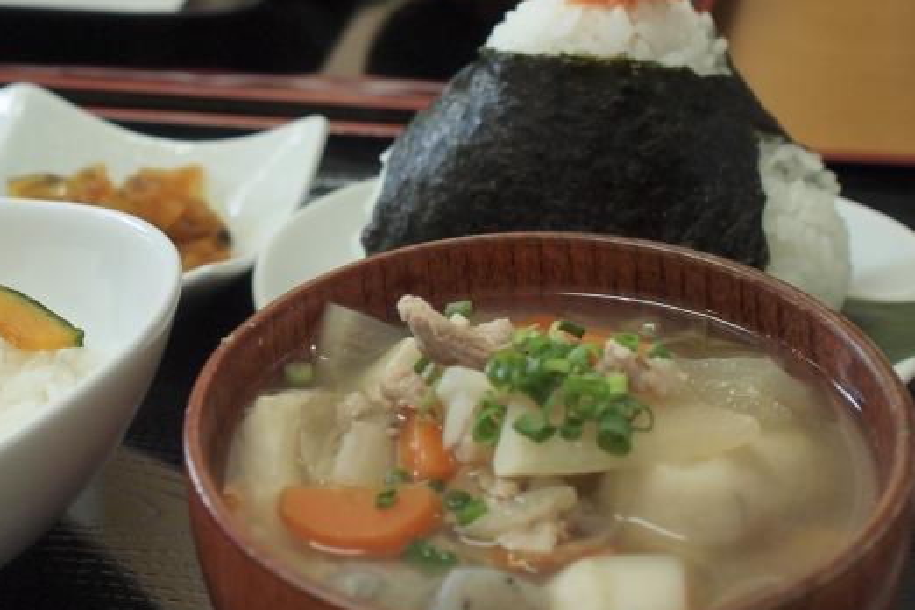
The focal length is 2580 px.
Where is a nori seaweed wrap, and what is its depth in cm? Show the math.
Position in the image: (614, 132)
Edges: (442, 97), (835, 181)
Size in the image = sqrt((835 - 442)^2 + (181 - 97)^2) = 402 px
Physical size ≈ 8.9 cm
Depth = focal length * physical size / size in the image = 2580 * 8.9 / 402 = 57.1 cm
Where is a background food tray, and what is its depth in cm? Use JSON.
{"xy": [205, 32], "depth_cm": 80.1}
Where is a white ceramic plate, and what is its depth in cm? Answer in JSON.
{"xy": [9, 149], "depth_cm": 68.5}
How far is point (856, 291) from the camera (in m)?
0.585
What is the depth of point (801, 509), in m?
0.472
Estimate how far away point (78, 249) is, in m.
0.578
